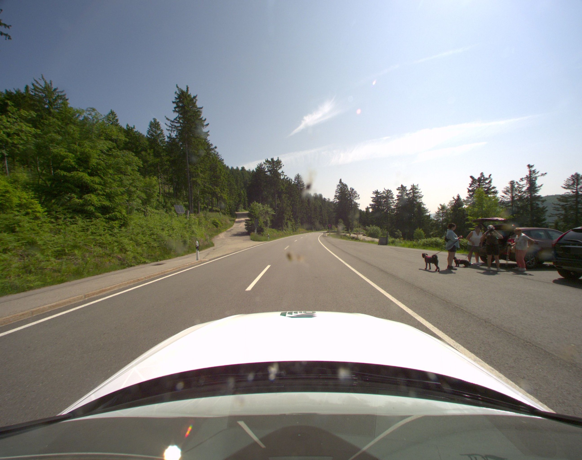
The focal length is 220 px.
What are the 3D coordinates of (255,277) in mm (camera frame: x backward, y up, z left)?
(-7243, -1583, 1324)

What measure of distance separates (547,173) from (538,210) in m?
8.55

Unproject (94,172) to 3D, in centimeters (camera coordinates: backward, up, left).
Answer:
(-1193, 304, 1099)

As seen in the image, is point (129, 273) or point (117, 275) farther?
point (129, 273)

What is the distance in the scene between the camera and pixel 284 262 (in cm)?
1034

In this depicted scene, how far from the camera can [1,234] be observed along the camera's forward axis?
24.7ft

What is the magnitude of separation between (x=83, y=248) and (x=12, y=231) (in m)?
2.02

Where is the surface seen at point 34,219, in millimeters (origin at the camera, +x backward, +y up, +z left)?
(-8448, 370, 10098)

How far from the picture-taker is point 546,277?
687cm

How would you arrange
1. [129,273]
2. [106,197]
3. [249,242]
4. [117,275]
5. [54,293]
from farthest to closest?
[249,242], [106,197], [129,273], [117,275], [54,293]

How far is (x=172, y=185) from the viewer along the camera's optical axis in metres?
64.4

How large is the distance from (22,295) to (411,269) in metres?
11.6

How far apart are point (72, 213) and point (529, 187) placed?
80313mm

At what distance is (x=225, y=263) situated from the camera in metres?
10.6

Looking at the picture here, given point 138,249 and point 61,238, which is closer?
point 61,238

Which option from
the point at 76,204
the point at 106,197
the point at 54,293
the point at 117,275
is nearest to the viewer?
the point at 54,293

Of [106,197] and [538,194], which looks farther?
[538,194]

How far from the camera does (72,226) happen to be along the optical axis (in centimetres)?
974

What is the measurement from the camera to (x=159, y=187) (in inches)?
713

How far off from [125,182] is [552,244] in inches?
771

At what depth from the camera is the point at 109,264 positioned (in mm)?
9578

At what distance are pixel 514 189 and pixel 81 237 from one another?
84.5m

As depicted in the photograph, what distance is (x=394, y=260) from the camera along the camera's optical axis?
10664 millimetres
